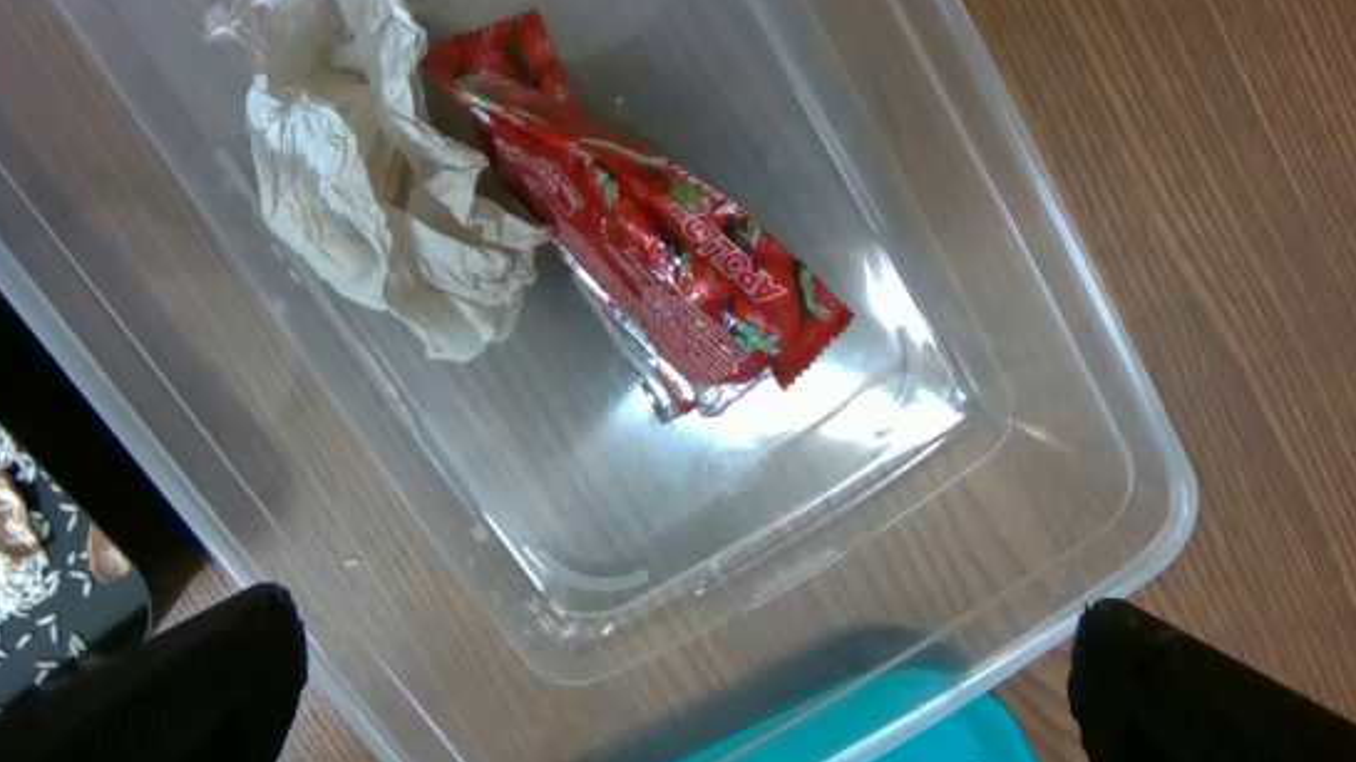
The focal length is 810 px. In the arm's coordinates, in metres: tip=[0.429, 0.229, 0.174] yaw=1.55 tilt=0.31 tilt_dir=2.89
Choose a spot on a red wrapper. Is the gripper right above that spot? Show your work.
Red wrapper: at (723, 313)
Where the gripper would land: (653, 377)
Error right in the picture ≈ 0.020 m
Error up in the picture ≈ 0.021 m
Picture right, in the arm's axes = (cos(yaw), sin(yaw)) = (cos(1.55), sin(1.55)) = (0.021, 1.000)
Picture up, in the arm's axes = (-sin(yaw), cos(yaw)) = (-1.000, 0.021)
Move = error right × picture right + error up × picture up = 0.020 × (0.021, 1.000) + 0.021 × (-1.000, 0.021) = (-0.021, 0.020) m
New position = tip + move = (0.429, 0.229) + (-0.021, 0.020) = (0.408, 0.249) m
Distance to move = √((-0.021)² + 0.020²) = 0.029 m
Lined up (within 0.02 m)? 0.029 ≥ 0.02, so no
